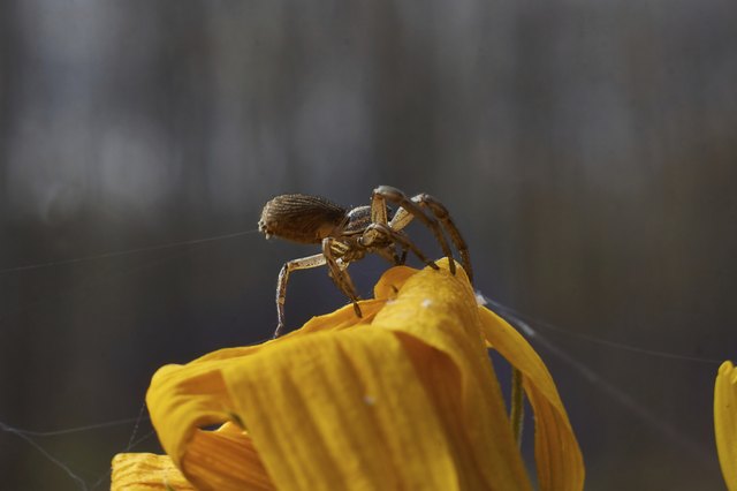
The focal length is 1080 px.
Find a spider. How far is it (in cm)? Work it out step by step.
Pixel: (355, 234)
Endpoints: (267, 236), (456, 227)
Apparent span = √((456 − 267)² + (236 − 227)²) = 189 px
Physical span ≈ 1.1 cm
Distance = focal length × physical span ÷ apparent span = 1080 × 1.1 ÷ 189 = 6.3 cm
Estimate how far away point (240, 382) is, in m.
0.037
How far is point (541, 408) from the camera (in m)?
0.042
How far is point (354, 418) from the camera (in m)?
0.037
